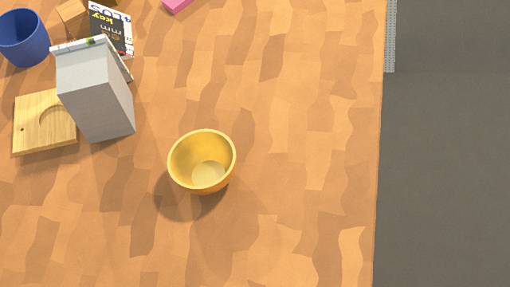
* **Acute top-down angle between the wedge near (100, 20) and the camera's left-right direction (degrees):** 80
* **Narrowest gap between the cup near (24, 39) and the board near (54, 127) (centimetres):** 5.7
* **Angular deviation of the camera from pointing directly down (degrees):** 34
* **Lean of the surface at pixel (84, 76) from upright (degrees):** 90
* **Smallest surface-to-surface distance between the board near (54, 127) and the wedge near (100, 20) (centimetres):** 4.9
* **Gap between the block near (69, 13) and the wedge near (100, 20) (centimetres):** 0.8
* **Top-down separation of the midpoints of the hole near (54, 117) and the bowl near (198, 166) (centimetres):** 24.4
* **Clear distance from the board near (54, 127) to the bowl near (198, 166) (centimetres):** 15.5
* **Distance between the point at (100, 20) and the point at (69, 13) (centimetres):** 5.2
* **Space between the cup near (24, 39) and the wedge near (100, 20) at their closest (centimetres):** 7.2
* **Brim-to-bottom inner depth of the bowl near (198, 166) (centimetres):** 4.0
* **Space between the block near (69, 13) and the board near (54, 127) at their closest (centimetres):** 9.6
